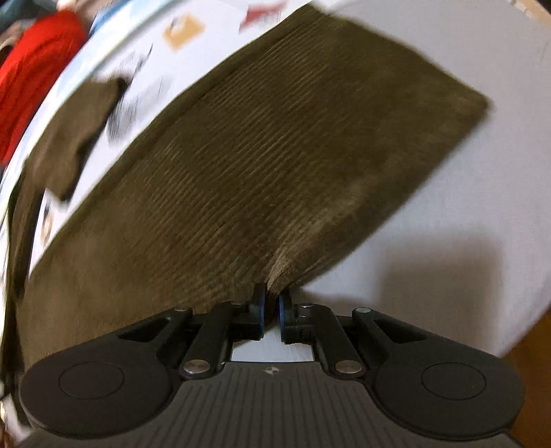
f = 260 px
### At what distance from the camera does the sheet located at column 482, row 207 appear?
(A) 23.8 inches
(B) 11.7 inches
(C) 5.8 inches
C

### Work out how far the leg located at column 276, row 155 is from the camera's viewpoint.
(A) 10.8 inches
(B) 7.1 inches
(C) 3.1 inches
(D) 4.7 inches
B

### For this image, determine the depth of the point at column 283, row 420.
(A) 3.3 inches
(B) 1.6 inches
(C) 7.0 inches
B

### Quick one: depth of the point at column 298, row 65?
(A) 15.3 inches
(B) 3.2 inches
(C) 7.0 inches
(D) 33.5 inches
C

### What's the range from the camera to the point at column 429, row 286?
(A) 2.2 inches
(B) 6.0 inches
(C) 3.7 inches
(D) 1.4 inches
B

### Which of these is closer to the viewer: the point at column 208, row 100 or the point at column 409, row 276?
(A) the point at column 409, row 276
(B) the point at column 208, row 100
A

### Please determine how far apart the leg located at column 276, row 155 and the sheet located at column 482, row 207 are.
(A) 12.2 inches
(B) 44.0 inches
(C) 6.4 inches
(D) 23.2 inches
C

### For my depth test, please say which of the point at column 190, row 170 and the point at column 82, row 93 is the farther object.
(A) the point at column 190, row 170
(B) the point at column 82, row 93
B

